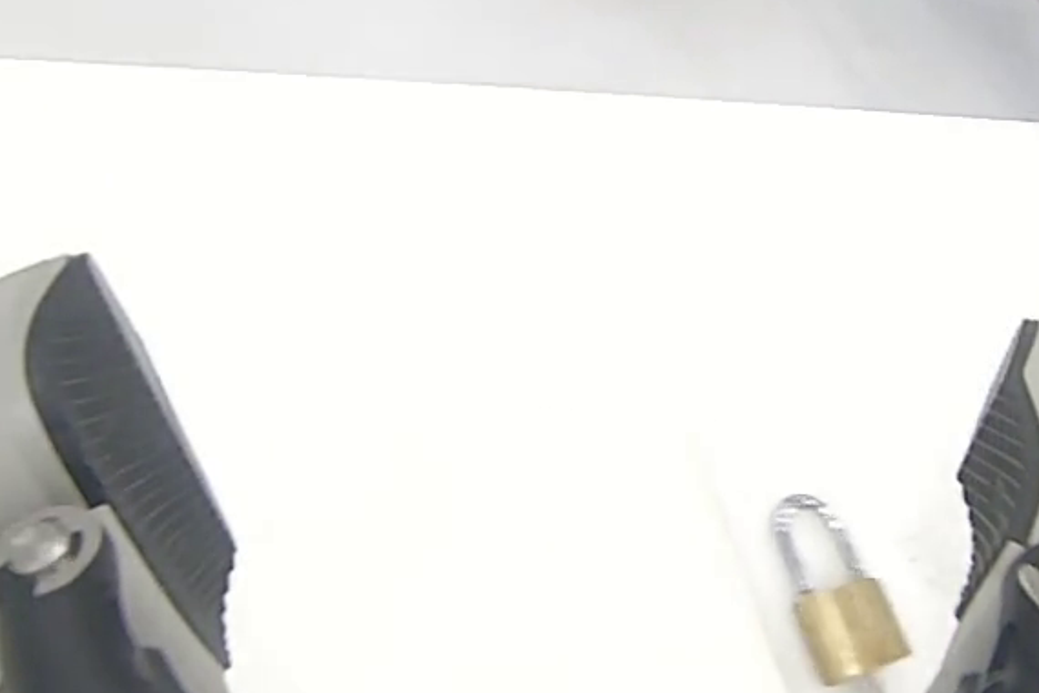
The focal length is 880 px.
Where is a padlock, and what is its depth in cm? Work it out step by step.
Position in the image: (850, 630)
Edge pixels: (791, 497), (870, 674)
Size in the image = sqrt((870 - 791)^2 + (674 - 497)^2) = 194 px
Actual size: about 7.8 cm
Distance = focal length * actual size / size in the image = 880 * 7.8 / 194 = 35.4 cm
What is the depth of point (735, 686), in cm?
32.6
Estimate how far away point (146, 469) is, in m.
0.097
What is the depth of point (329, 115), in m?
0.396
